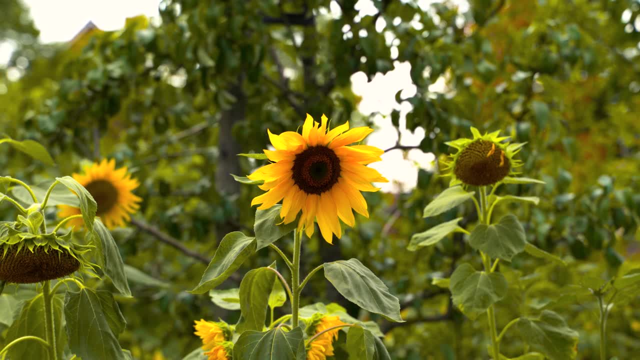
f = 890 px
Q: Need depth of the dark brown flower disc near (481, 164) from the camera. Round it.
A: about 1.4 m
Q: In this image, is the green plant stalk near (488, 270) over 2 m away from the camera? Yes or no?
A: no
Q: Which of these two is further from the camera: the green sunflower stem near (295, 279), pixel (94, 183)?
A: pixel (94, 183)
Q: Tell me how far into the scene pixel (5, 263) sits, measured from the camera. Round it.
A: about 1.2 m
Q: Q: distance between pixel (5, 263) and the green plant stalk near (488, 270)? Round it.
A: about 0.8 m
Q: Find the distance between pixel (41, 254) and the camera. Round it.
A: about 1.2 m
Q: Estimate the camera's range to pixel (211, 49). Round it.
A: about 2.1 m
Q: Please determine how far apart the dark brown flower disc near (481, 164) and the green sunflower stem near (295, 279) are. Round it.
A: about 0.3 m
